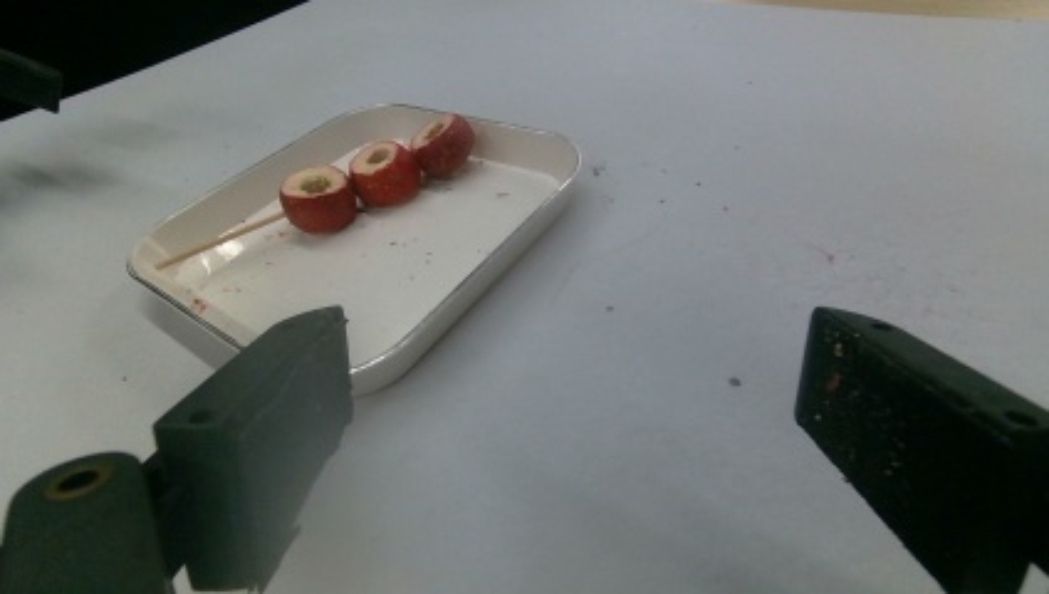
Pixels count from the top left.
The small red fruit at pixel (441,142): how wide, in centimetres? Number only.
2.8
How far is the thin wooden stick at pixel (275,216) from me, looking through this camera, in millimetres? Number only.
247
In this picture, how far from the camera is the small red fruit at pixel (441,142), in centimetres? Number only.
23.6
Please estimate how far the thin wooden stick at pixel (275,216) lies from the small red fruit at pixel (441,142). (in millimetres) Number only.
85
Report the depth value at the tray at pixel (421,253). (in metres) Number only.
0.212
